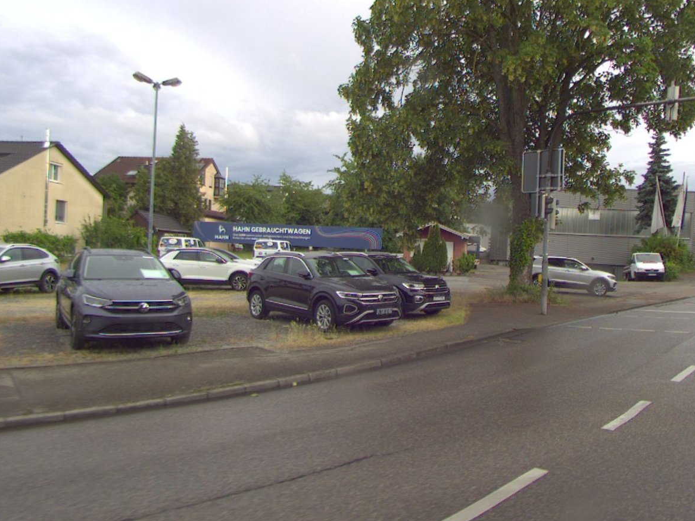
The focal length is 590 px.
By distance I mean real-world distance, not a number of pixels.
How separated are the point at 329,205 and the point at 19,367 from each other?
2798 inches

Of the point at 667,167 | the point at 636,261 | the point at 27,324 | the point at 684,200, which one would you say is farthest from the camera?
the point at 684,200

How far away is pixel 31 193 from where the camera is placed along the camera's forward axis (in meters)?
41.3

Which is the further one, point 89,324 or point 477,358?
point 477,358

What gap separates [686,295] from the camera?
78.7 feet

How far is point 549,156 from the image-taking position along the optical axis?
16026mm

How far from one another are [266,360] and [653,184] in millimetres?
50460

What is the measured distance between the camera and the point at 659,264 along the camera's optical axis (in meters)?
40.7

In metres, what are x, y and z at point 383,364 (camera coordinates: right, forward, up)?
(0.56, 9.02, -1.54)

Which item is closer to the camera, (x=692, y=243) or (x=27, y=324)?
(x=27, y=324)

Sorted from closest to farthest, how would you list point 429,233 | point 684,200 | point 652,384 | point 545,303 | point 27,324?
1. point 652,384
2. point 27,324
3. point 545,303
4. point 429,233
5. point 684,200

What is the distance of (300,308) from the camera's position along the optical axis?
12.6 m

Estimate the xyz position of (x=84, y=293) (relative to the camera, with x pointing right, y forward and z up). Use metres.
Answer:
(-3.88, 8.80, -0.47)

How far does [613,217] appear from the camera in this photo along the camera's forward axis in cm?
5560

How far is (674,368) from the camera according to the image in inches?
338

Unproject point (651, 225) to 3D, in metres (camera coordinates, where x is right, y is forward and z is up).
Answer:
(25.57, 48.47, 2.82)

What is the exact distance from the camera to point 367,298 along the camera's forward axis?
38.6 ft

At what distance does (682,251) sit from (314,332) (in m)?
50.0

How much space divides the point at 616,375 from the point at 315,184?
70138 mm

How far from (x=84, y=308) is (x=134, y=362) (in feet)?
4.71

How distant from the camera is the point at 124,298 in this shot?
28.6ft

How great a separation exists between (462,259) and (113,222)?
28273 mm

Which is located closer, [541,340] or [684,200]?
[541,340]
